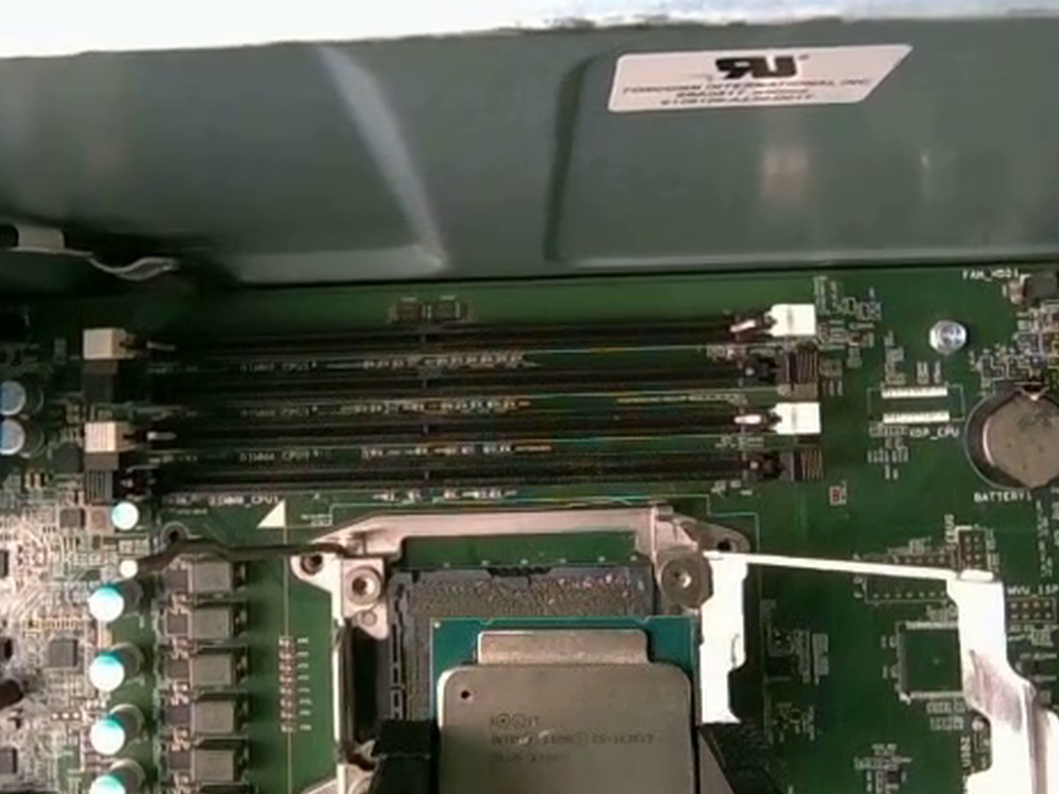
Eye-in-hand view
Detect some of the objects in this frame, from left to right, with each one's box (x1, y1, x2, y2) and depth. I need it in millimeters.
black memory slot: [153, 366, 748, 407], 209 mm
black memory slot: [153, 387, 757, 435], 209 mm
black memory slot: [156, 403, 736, 451], 202 mm
black memory slot: [158, 451, 814, 494], 191 mm
black memory slot: [160, 318, 734, 362], 204 mm

